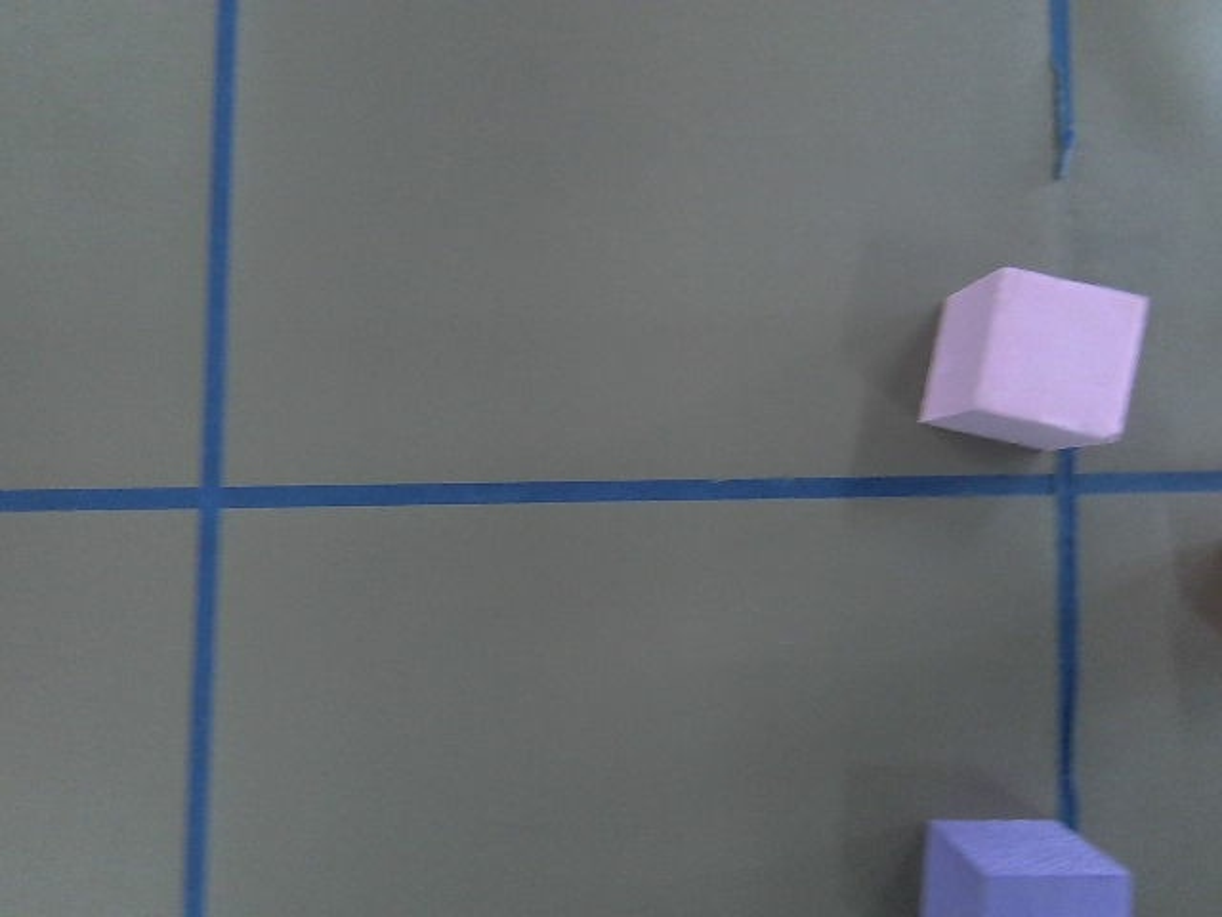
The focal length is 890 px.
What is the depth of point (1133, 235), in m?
0.423
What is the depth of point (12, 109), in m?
0.393
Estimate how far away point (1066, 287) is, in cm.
35.6
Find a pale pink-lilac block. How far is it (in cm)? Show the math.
Position in the image: (1037, 352)
Edges: (1017, 442), (1052, 278)
Span in the image = √((1052 - 1017)² + (442 - 278)²) = 168 px
True span ≈ 7.2 cm
Distance = focal length · true span / span in the image = 890 · 7.2 / 168 = 38.1 cm
